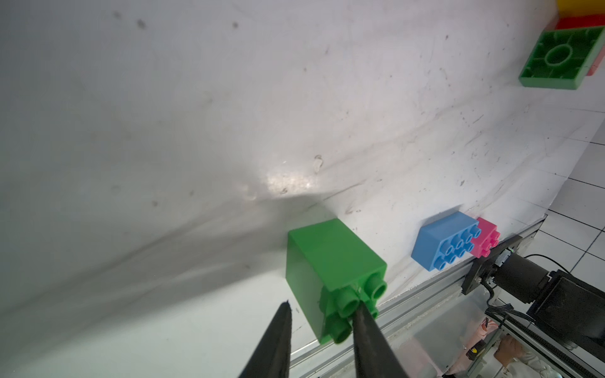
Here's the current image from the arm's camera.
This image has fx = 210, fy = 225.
**A hand sweeping in sideways from the left side of the frame would come level with which one first, the green base cube seen at column 557, row 62 or the blue brick seen at column 444, row 238?**
The blue brick.

**If someone said the blue brick seen at column 444, row 238 is to the right of the green base cube seen at column 557, row 62 in this photo, would they be wrong?**
Yes.

**If someone said the camera shows the pink brick seen at column 486, row 242 on the gripper's left, would you disagree or agree?**
Disagree.

**Working up from the photo's lower edge, would the pink brick seen at column 486, row 242 be met later than the green base cube seen at column 557, row 62?**
No.

**From the camera's view, if a tape measure were pulled out from the gripper to reach the pink brick seen at column 486, row 242, which way would it extend, left or right?**
Right.

**Someone ordered these by distance from the lens, farthest first: the pink brick seen at column 486, row 242, then the green base cube seen at column 557, row 62. Is that wrong or correct?**
Correct.

